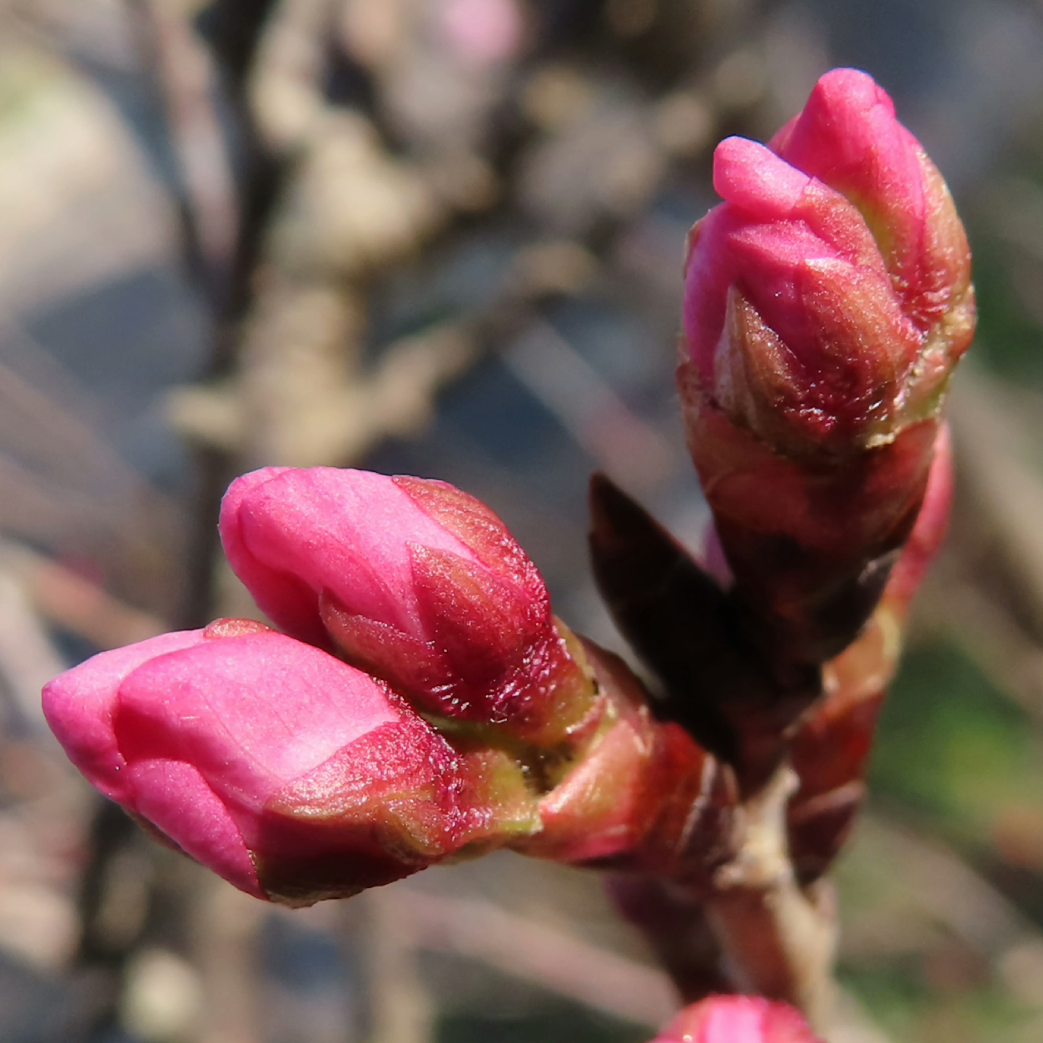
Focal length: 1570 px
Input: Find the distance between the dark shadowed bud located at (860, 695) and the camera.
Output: Approximately 0.043 meters.
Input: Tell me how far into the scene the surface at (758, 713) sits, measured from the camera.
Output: It's 0.039 meters away.
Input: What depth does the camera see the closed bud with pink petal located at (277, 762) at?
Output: Roughly 0.031 meters.
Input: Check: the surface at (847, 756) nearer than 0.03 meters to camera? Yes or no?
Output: no
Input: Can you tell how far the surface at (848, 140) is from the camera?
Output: It's 0.034 meters away.
